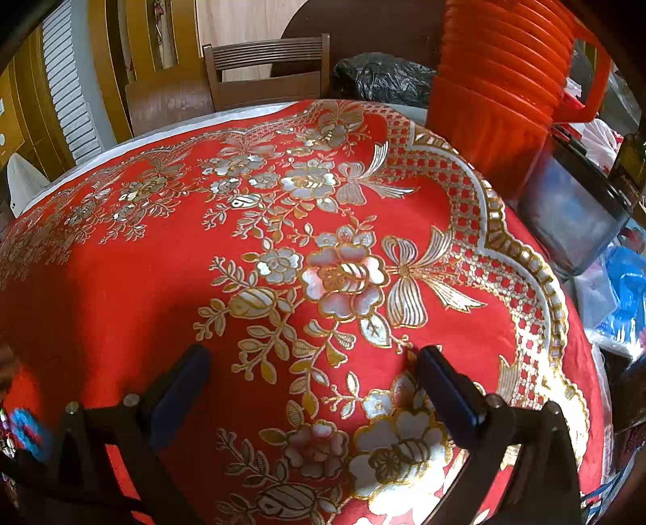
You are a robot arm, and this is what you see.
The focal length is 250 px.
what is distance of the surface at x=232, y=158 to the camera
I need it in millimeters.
234mm from the camera.
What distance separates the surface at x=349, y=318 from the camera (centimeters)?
About 13cm.
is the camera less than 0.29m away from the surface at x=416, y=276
Yes.
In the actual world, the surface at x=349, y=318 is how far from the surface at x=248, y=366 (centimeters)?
~6cm
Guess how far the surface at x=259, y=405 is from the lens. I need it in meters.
Its depth is about 0.10m.
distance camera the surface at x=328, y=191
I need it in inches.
Looks like 8in.
